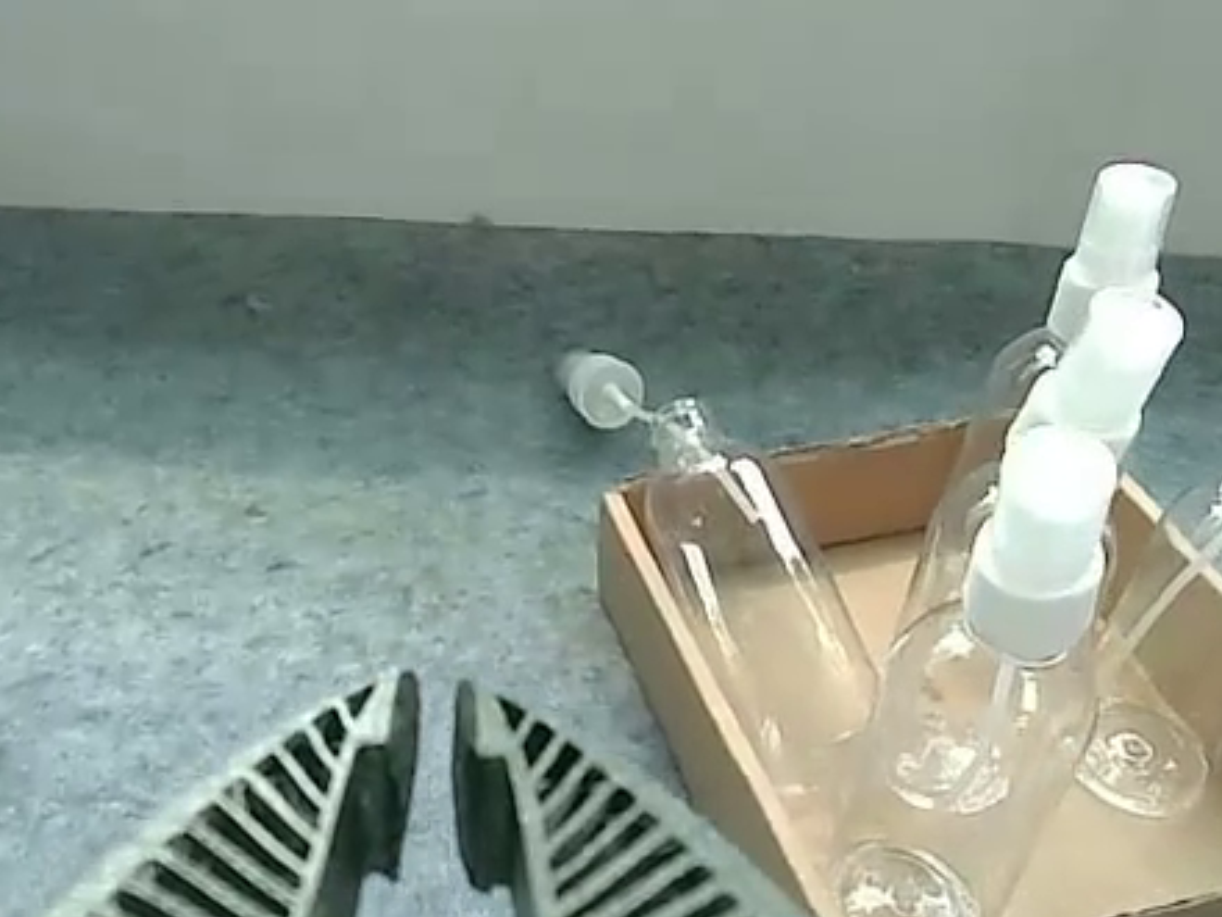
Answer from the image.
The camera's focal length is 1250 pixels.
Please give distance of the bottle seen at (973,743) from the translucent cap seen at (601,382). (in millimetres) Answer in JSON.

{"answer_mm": 199}

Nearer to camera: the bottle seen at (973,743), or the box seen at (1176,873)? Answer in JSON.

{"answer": "bottle"}

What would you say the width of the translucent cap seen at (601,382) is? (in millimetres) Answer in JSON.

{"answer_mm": 26}

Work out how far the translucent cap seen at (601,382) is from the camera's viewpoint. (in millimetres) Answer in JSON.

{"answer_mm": 421}

